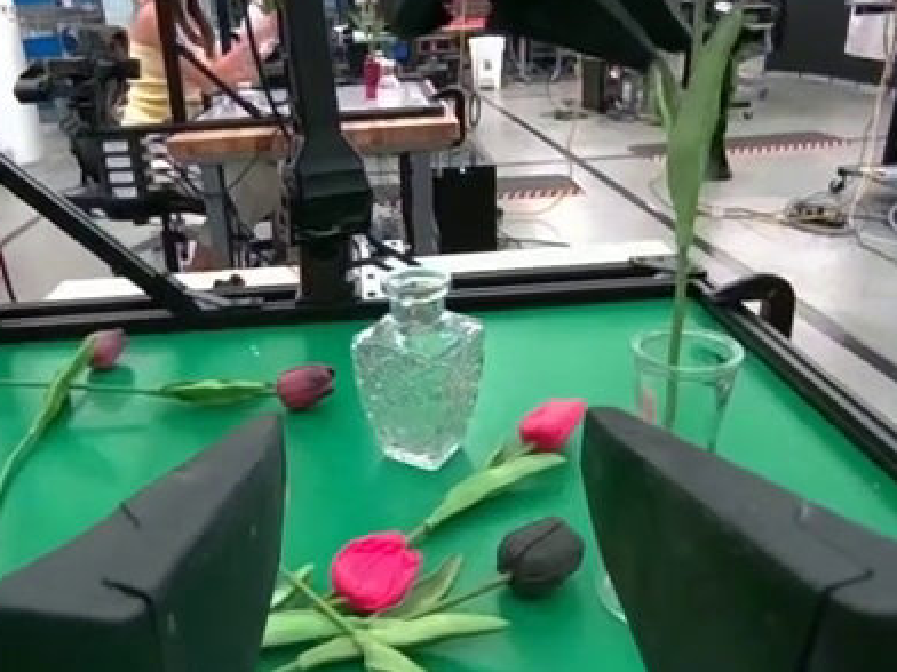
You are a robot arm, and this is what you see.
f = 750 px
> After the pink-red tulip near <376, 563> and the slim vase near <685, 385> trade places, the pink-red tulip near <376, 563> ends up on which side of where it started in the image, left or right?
right
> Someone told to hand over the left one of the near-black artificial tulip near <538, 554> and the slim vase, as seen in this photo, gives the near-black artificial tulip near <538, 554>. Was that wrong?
no
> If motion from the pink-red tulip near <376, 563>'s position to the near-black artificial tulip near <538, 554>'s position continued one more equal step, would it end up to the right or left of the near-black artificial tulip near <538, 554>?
right
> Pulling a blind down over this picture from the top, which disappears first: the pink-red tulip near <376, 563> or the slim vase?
the slim vase
